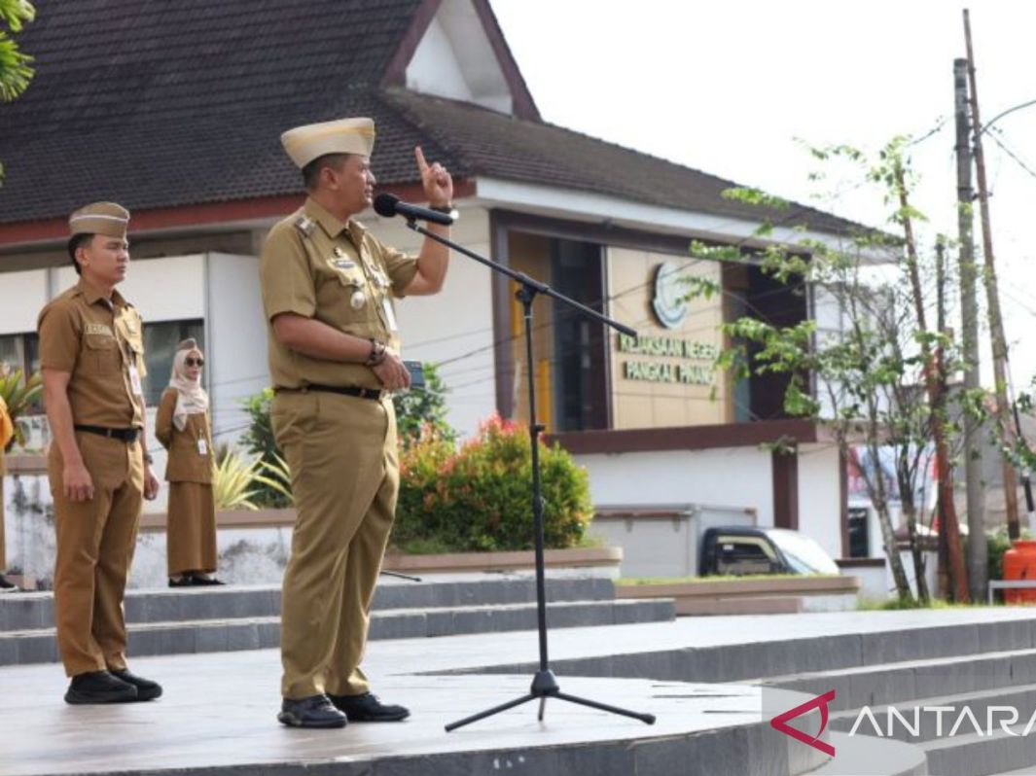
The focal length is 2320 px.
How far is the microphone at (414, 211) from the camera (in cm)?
776.2
